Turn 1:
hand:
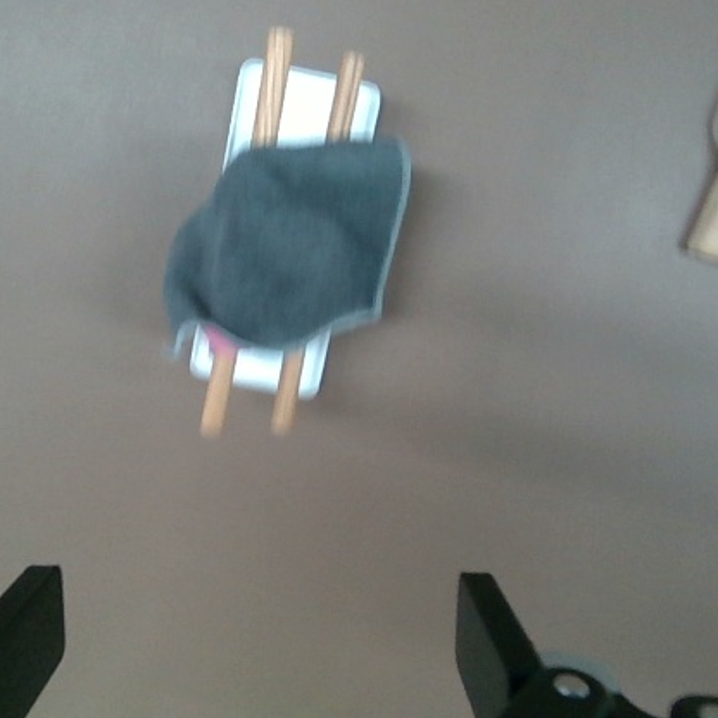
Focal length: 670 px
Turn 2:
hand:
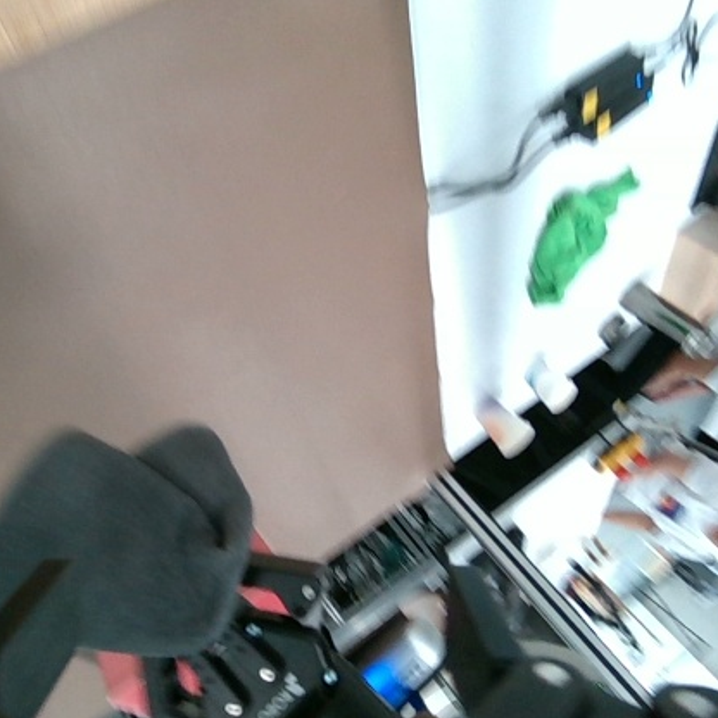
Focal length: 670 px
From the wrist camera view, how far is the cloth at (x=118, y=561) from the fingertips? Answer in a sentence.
The gap is 11.6cm.
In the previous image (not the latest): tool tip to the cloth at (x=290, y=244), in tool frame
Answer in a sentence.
Move the gripper 0.2cm to the right, 10.6cm up and 24.9cm forward.
